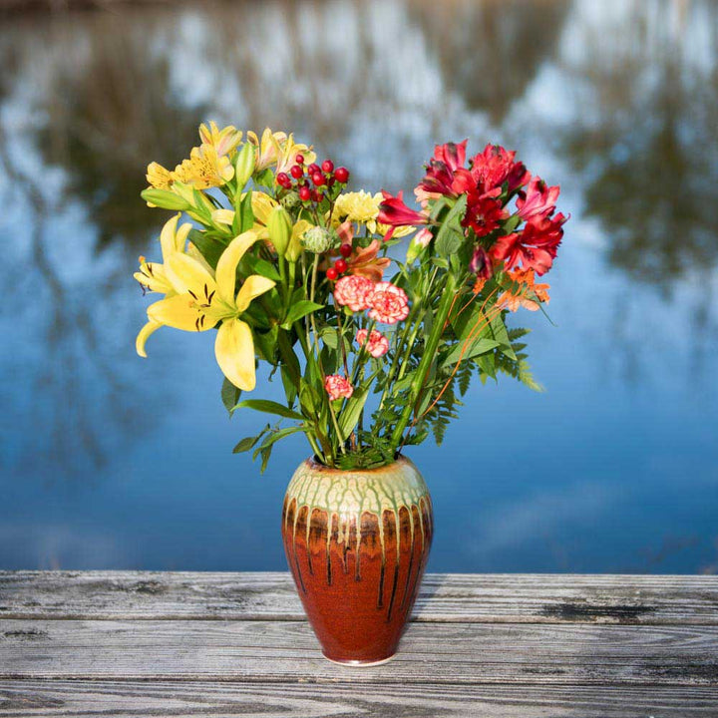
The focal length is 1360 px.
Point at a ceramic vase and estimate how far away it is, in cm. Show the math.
Location: (358, 554)
Edges: (356, 471), (358, 664)
Apparent size = √((358 − 356)² + (664 − 471)²) = 193 px
True size ≈ 19.5 cm
Depth = focal length × true size ÷ apparent size = 1360 × 19.5 ÷ 193 = 137.4 cm
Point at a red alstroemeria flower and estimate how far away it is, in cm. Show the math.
Location: (532, 244)
Edges: (499, 260), (567, 217)
Apparent size = √((567 − 499)² + (260 − 217)²) = 80 px
True size ≈ 8.0 cm
Depth = focal length × true size ÷ apparent size = 1360 × 8.0 ÷ 80 = 136.0 cm
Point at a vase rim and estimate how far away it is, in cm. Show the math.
Location: (376, 470)
Edges: (304, 463), (413, 465)
Apparent size = √((413 − 304)² + (465 − 463)²) = 109 px
True size ≈ 11.3 cm
Depth = focal length × true size ÷ apparent size = 1360 × 11.3 ÷ 109 = 141.0 cm
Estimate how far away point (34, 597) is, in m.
1.605
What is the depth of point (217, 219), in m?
1.357
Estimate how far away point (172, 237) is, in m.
1.334
